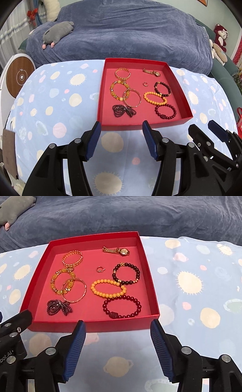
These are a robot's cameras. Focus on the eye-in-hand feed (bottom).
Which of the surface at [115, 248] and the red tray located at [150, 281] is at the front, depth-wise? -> The red tray located at [150, 281].
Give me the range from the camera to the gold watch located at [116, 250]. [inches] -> Around 13.7 inches.
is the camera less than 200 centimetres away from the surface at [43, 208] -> Yes.
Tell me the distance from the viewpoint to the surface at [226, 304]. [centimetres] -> Around 24.8 centimetres.
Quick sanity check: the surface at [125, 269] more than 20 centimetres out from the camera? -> Yes.
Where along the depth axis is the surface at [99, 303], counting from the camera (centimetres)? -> Around 27.1 centimetres.
